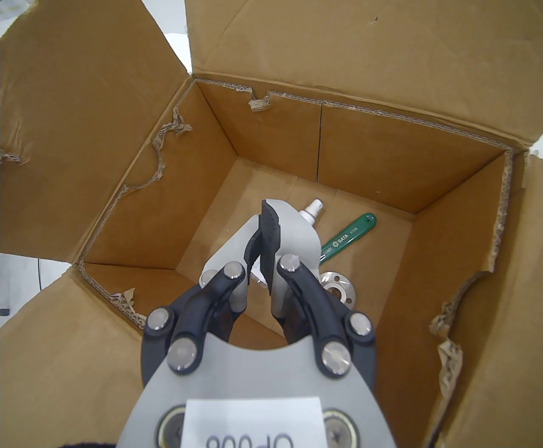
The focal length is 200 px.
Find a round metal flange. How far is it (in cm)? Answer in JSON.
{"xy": [336, 284], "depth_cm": 25.8}
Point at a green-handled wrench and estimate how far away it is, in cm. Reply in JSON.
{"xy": [365, 223], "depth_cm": 27.2}
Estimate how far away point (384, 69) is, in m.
0.140
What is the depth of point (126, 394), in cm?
12.7
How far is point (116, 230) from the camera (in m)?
0.207
